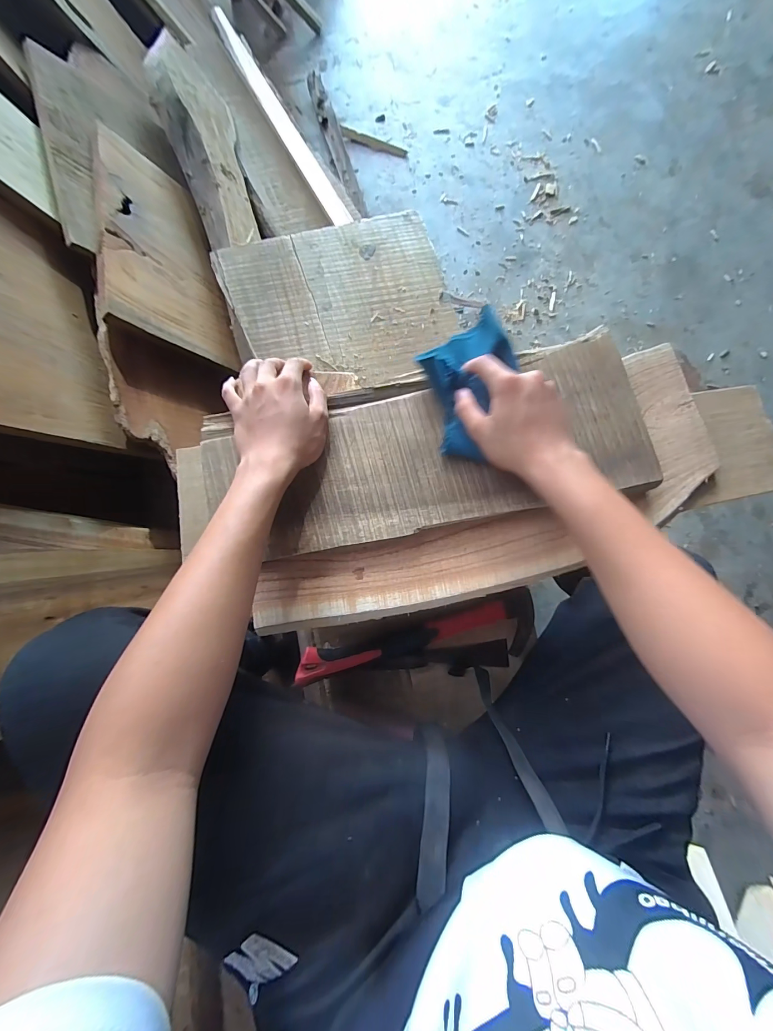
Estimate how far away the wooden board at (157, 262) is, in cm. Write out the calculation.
Endpoints: (99, 123), (236, 370)
Physical size ≈ 49.9 cm
Size in the image = √((236 − 99)² + (370 − 123)²) = 282 px
Focal length ≈ 370 px
Depth = focal length × physical size / size in the image = 370 × 49.9 / 282 = 65.5 cm
